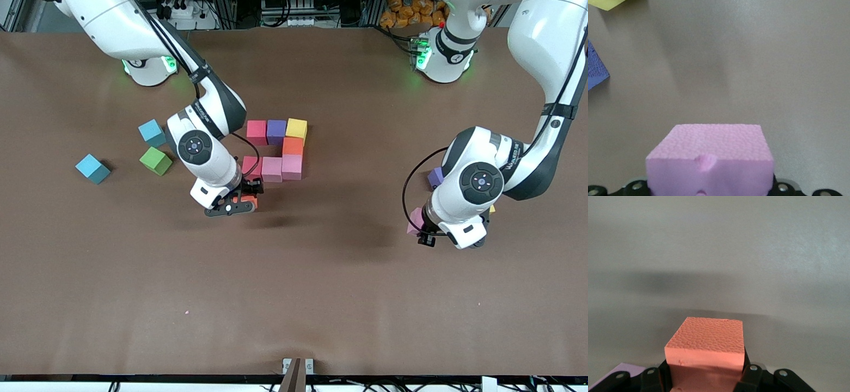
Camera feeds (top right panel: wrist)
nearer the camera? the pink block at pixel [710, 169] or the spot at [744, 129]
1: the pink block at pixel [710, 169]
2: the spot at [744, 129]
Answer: 1
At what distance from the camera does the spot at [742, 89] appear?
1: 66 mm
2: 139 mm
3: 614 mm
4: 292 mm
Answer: 4
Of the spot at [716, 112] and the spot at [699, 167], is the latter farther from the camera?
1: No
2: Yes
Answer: 1
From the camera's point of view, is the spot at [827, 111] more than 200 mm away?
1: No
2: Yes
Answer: 2
